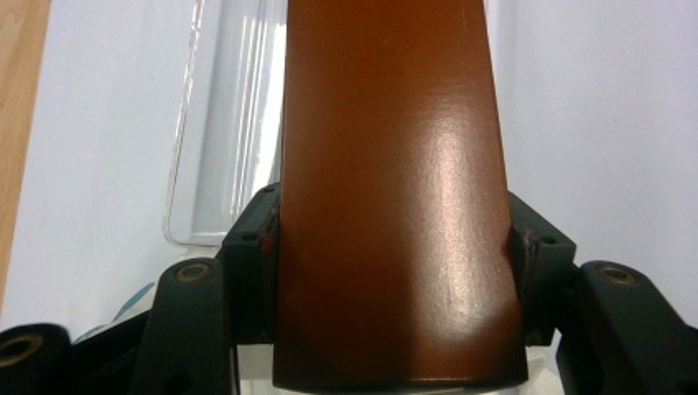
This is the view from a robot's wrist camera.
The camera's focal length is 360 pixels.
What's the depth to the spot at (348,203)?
Its depth is about 8.7 cm.

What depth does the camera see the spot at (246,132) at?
Roughly 26.8 cm from the viewpoint.

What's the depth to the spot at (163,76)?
Looks like 28.5 cm.

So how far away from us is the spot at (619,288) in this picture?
About 6.4 cm from the camera.

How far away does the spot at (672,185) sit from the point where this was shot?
22.1 cm from the camera.

